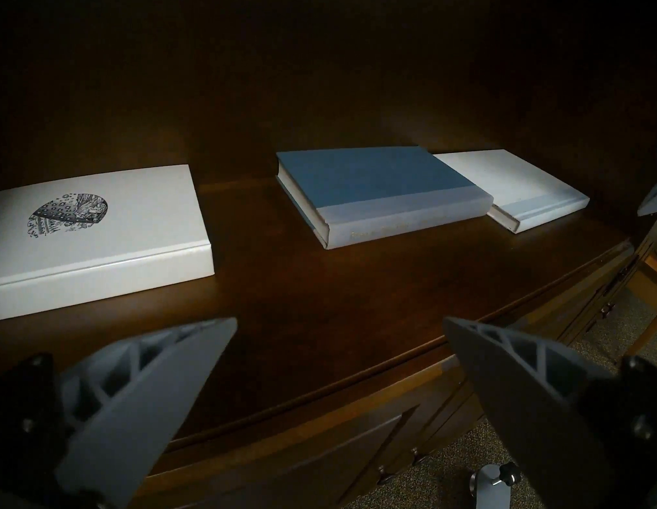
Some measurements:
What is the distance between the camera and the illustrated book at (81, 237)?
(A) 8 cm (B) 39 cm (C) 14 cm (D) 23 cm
(D)

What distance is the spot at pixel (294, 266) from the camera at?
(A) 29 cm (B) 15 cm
(A)

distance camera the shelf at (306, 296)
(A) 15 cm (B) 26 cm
(B)

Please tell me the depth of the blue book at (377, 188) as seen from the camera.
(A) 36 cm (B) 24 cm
(A)

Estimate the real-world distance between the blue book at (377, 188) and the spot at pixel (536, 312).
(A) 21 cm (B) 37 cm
(A)

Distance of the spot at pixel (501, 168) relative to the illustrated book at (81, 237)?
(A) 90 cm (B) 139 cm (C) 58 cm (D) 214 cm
(C)

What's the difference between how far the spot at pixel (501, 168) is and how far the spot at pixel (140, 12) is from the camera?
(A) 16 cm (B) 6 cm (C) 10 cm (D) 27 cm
(D)

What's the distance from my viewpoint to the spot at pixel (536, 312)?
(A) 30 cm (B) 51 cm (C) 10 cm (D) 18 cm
(A)

